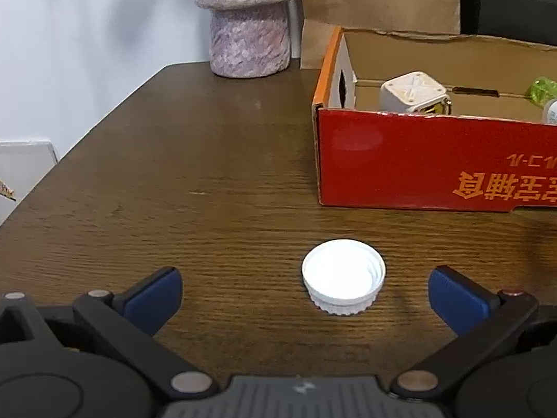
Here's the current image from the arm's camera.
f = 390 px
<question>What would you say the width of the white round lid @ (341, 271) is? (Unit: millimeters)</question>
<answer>41 mm, roughly.</answer>
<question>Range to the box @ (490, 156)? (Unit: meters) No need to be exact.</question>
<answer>Roughly 0.22 m.</answer>
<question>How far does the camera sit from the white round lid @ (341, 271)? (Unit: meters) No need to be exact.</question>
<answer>It's 0.19 m away.</answer>
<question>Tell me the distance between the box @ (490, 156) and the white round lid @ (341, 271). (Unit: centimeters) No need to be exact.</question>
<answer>roughly 12 cm</answer>
